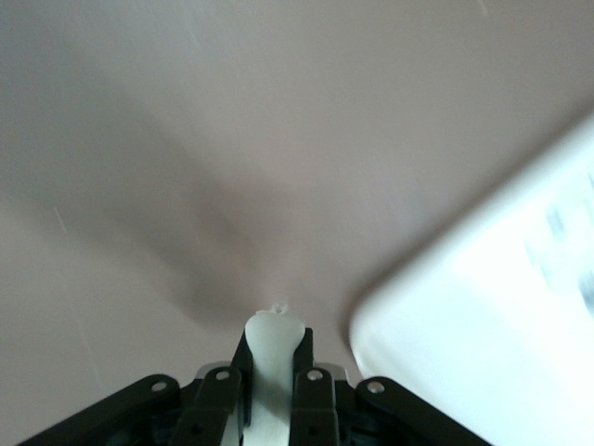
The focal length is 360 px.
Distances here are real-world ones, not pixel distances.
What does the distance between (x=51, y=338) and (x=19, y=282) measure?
0.124 ft

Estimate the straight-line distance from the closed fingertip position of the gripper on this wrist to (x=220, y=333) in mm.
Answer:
64

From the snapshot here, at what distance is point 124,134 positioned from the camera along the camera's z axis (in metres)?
0.180

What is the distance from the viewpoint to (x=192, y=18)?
0.169 meters

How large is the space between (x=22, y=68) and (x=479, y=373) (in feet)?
1.020

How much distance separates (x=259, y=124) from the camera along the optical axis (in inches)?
7.28

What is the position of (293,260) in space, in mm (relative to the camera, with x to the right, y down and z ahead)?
(-4, 19, 207)

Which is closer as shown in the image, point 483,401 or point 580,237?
point 580,237

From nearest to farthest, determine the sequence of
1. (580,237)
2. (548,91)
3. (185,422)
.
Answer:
(185,422)
(548,91)
(580,237)

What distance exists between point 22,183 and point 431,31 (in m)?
0.222

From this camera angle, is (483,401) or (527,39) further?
(483,401)

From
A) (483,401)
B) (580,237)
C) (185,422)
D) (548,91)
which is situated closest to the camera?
(185,422)

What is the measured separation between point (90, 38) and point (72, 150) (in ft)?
0.178

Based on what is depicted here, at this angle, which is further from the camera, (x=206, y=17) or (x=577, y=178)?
(x=577, y=178)

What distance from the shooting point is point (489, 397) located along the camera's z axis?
9.59 inches

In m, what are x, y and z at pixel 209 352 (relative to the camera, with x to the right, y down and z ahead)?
(-0.055, 0.077, 0.219)

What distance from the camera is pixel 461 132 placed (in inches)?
7.67

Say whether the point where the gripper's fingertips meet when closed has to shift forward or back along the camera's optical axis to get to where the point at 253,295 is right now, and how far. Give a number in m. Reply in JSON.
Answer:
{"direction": "forward", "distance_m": 0.047}

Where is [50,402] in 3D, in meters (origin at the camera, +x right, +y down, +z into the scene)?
(-0.154, 0.108, 0.220)

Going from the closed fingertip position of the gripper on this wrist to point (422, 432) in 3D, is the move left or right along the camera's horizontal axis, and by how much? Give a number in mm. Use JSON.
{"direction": "right", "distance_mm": 42}

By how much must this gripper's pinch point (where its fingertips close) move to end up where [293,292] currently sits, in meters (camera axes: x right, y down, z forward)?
(0.007, -0.024, 0.049)

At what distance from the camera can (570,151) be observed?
204 mm

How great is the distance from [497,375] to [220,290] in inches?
7.54

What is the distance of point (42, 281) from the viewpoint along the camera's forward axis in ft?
0.649

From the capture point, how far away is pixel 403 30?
0.178 m

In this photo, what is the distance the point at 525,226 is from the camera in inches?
8.29

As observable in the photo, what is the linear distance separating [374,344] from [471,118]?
143 mm
